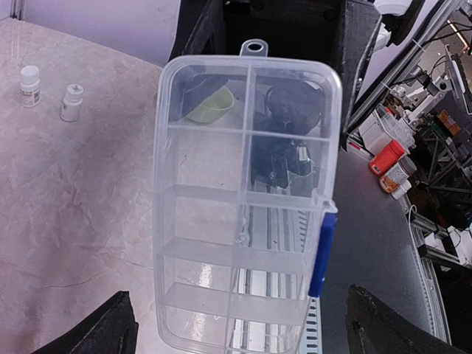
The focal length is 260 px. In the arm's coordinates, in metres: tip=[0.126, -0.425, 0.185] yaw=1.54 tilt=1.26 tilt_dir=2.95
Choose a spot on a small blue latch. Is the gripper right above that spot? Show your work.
Small blue latch: at (327, 232)
Where the gripper would land: (240, 306)
Error right in the picture ≈ 0.008 m
Error up in the picture ≈ 0.010 m
Picture right, in the arm's axes = (cos(yaw), sin(yaw)) = (cos(1.54), sin(1.54)) = (0.031, 1.000)
Picture up, in the arm's axes = (-sin(yaw), cos(yaw)) = (-1.000, 0.031)
Move = error right · picture right + error up · picture up = 0.008 · (0.031, 1.000) + 0.010 · (-1.000, 0.031) = (-0.010, 0.008) m
Target = tip + move = (0.126, -0.425) + (-0.010, 0.008) = (0.116, -0.417) m
Distance to move = √((-0.010)² + 0.008²) = 0.013 m
Lined up (within 0.02 m)? 0.013 < 0.02, so yes
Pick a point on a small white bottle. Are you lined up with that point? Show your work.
Small white bottle: at (72, 99)
Where the gripper would land: (240, 306)
Error right in the picture ≈ -0.188 m
Error up in the picture ≈ 0.259 m
Picture right, in the arm's axes = (cos(yaw), sin(yaw)) = (cos(1.54), sin(1.54)) = (0.031, 1.000)
Picture up, in the arm's axes = (-sin(yaw), cos(yaw)) = (-1.000, 0.031)
Move = error right · picture right + error up · picture up = -0.188 · (0.031, 1.000) + 0.259 · (-1.000, 0.031) = (-0.265, -0.180) m
Target = tip + move = (0.126, -0.425) + (-0.265, -0.180) = (-0.139, -0.605) m
Distance to move = √((-0.265)² + (-0.180)²) = 0.320 m
Lined up (within 0.02 m)? 0.320 ≥ 0.02, so no
